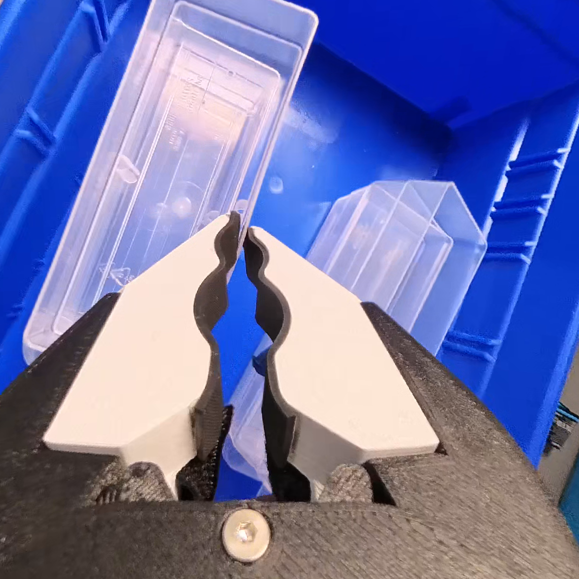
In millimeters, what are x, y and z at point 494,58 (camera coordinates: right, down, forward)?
(99, -116, 204)

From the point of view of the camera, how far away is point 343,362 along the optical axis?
0.083 m

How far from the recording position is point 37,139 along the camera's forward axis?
0.123 meters

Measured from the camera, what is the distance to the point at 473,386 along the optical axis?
186mm

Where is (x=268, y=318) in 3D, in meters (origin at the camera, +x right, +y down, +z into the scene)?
(-0.007, 0.007, 0.107)

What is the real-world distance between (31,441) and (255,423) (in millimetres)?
138

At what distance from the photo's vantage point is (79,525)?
51mm

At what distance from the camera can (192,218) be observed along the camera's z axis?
16.1 cm

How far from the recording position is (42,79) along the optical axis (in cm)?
11.4

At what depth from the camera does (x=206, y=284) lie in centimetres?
9.9

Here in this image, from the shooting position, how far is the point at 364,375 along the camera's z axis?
81 millimetres

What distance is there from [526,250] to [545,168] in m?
0.042

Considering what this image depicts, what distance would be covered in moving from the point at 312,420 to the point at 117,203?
0.391ft

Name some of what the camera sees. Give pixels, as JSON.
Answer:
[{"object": "clear drawer", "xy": [183, 132]}]
